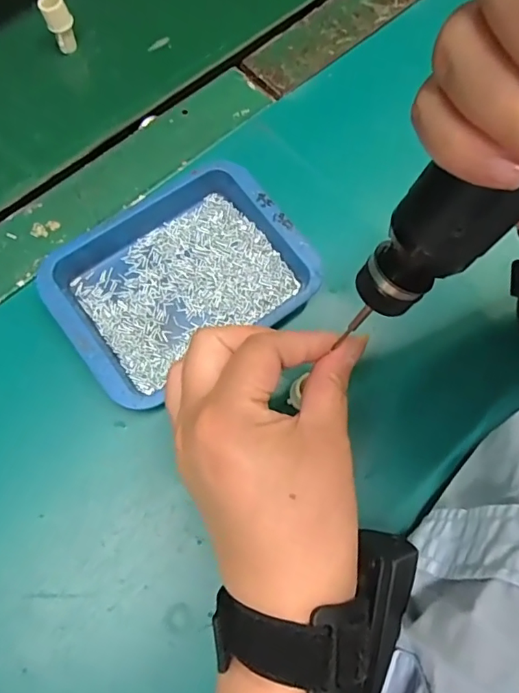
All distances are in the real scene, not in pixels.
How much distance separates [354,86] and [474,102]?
1.044 ft

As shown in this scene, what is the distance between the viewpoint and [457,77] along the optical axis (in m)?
0.13

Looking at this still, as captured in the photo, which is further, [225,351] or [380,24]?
[380,24]

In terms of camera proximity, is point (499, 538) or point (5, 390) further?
point (5, 390)

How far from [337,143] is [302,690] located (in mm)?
350

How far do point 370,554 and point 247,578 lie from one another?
6.7 centimetres

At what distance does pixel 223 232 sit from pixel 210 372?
16.1 cm

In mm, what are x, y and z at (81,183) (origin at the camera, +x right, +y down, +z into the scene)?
(-128, -117, 370)

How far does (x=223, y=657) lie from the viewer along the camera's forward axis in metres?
0.21

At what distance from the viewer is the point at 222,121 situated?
0.39 metres

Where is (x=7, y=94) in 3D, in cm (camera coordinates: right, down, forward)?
(-19.5, -19.5, 39.8)

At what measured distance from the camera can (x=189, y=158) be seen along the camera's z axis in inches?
15.05

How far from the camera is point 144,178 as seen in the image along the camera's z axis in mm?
375

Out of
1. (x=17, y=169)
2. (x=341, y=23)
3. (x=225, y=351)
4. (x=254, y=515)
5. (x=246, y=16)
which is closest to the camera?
(x=254, y=515)

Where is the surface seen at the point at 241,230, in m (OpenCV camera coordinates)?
(-0.012, -0.081, 0.361)

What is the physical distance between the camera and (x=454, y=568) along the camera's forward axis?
0.774 feet

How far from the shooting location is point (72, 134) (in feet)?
1.29

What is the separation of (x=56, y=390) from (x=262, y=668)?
0.671 ft

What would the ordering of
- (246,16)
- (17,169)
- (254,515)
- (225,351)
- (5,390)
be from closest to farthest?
(254,515) < (225,351) < (5,390) < (17,169) < (246,16)

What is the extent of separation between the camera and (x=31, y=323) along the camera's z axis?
338 mm

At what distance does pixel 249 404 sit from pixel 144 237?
7.70 inches

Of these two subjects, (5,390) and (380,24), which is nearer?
(5,390)

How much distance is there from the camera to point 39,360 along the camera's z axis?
0.33m
